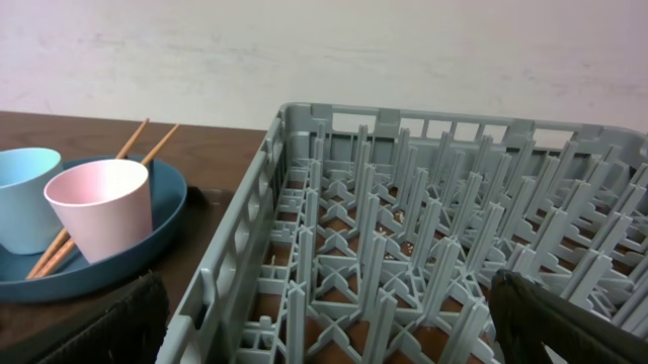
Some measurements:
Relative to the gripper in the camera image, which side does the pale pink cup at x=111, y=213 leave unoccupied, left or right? Right
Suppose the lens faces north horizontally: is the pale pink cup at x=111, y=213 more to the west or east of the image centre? West
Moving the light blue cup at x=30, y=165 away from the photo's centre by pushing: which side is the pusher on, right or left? Right
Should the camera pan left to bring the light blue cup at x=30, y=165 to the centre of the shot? Yes
